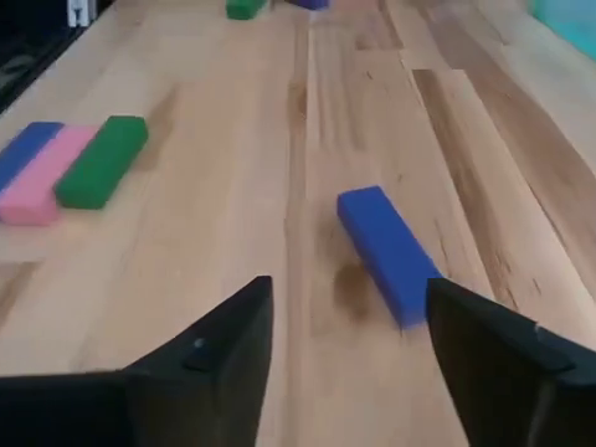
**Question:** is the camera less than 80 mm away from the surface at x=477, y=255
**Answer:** no

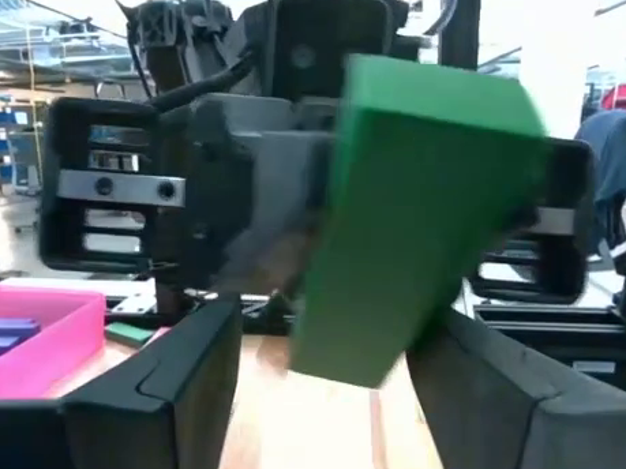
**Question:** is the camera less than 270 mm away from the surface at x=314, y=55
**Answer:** yes

